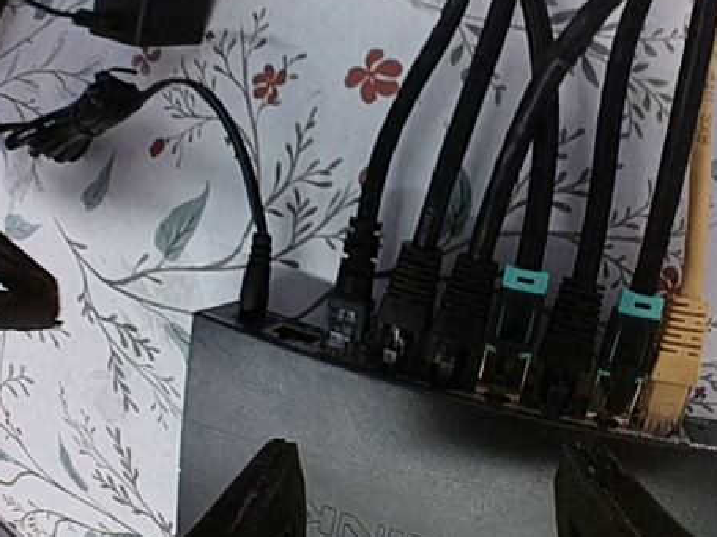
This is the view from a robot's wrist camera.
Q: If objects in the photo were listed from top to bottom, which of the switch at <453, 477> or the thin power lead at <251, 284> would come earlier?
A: The thin power lead.
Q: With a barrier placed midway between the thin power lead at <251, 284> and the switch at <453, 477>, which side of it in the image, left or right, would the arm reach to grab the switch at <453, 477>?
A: Right.
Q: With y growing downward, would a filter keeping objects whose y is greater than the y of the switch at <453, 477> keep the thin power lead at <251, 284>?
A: No.
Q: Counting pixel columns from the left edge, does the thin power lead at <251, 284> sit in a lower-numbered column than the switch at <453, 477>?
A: Yes.
